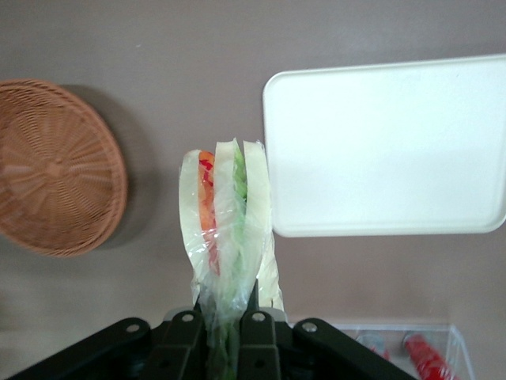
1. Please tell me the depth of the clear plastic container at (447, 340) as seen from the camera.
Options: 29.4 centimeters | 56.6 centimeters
56.6 centimeters
